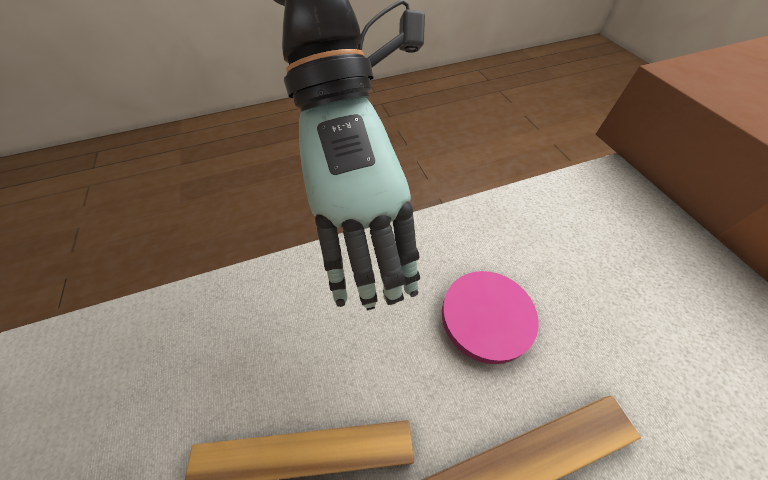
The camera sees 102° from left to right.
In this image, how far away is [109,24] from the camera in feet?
4.79

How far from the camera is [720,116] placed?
45.0cm

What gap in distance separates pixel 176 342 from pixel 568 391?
0.51 m

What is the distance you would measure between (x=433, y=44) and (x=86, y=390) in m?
2.35

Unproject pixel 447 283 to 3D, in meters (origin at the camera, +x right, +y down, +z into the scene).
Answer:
(0.094, 0.065, 0.461)

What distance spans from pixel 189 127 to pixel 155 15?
54.9 cm

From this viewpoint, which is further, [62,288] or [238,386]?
[62,288]

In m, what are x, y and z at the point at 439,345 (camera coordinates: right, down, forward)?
(0.074, 0.140, 0.411)

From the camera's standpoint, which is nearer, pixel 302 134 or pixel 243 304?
pixel 302 134

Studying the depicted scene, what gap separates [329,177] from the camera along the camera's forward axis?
22.1 centimetres

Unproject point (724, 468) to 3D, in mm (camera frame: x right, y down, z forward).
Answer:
(366, 246, 334)

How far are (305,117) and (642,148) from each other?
0.63 m

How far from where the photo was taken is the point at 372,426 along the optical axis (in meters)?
0.34

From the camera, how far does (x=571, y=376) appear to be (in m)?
0.39

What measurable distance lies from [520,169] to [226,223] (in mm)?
1477

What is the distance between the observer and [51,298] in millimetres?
1246

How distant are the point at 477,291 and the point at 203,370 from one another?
1.234ft

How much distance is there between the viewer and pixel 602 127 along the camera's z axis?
2.052ft

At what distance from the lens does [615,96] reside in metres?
1.96

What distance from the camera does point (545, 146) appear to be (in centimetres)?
170.4

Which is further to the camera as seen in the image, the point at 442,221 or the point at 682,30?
the point at 682,30

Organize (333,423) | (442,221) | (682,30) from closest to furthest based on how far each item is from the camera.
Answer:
(333,423)
(442,221)
(682,30)

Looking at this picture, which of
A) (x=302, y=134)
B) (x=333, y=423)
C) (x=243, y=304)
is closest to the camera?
(x=302, y=134)
